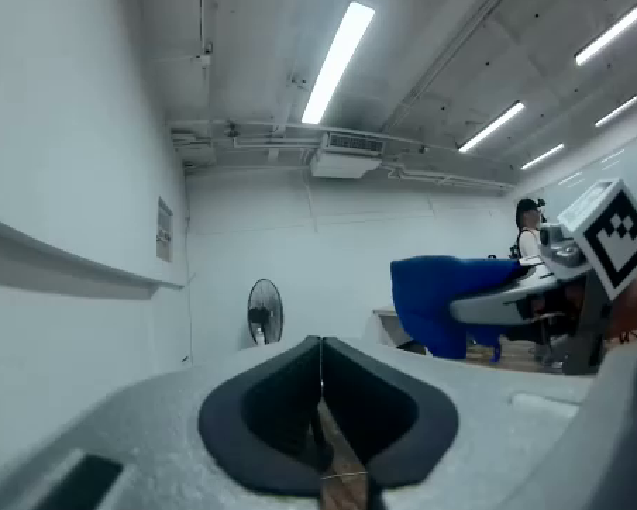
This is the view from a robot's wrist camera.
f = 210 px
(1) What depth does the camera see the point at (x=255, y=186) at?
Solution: 2.93 m
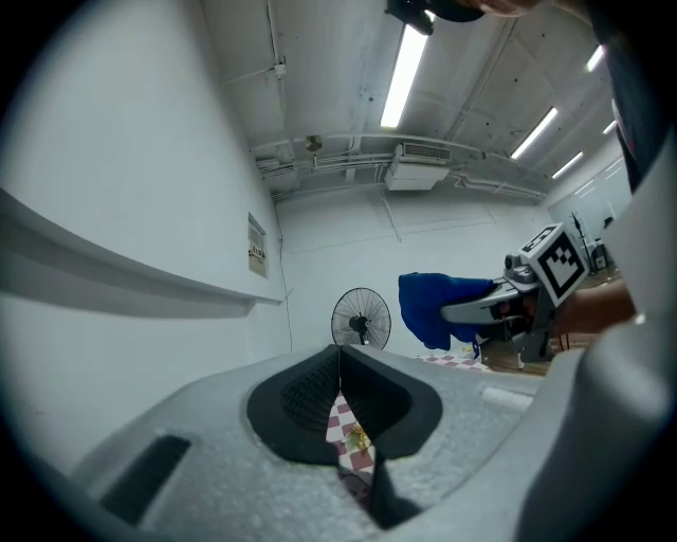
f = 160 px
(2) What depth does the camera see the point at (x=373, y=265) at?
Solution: 2.22 m
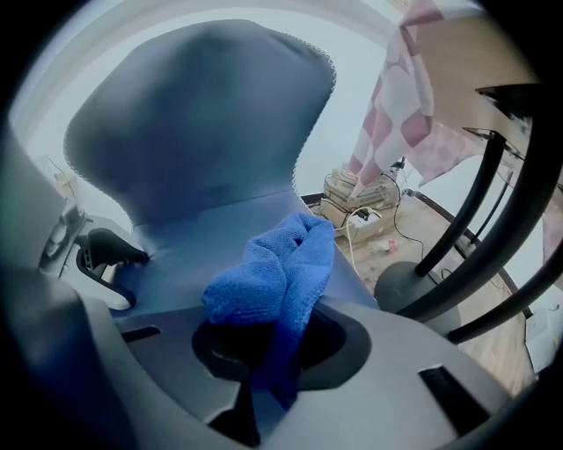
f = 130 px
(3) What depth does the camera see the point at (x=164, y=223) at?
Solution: 0.21 m
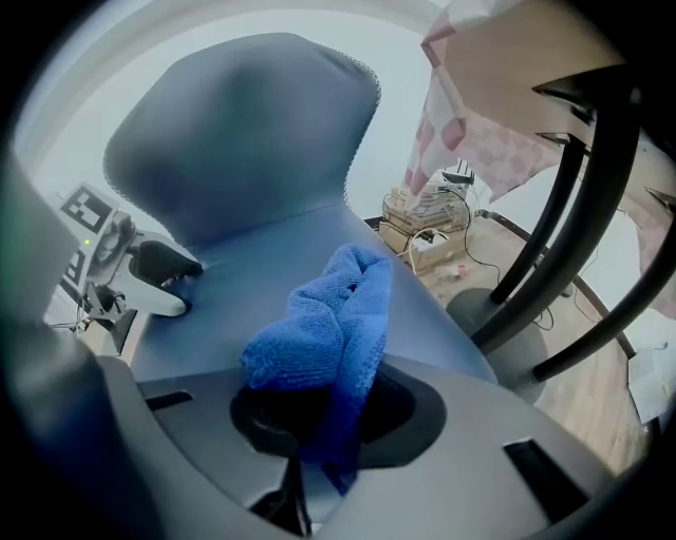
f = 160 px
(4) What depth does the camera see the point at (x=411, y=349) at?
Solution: 0.12 m
